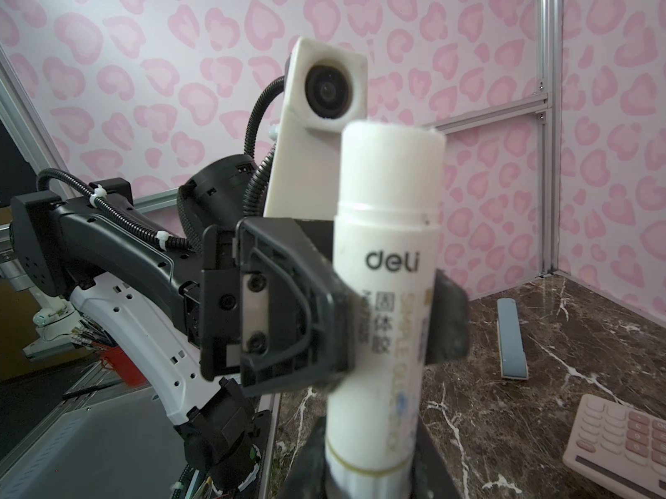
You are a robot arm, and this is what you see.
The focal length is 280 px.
Q: Which of the white glue stick at pixel (391, 156) or the pink calculator at pixel (647, 458) has the larger y coordinate if y increases upward in the image?
A: the white glue stick
Q: In the picture, if the pink calculator at pixel (647, 458) slid a little to the left, would the sideways gap between the pink calculator at pixel (647, 458) and the white glue stick at pixel (391, 156) widen?
A: no
Q: Fill the blank with right or left so the sentence is correct for the camera view: 'The gripper is not to the ___ of the pink calculator at pixel (647, 458).'
A: right
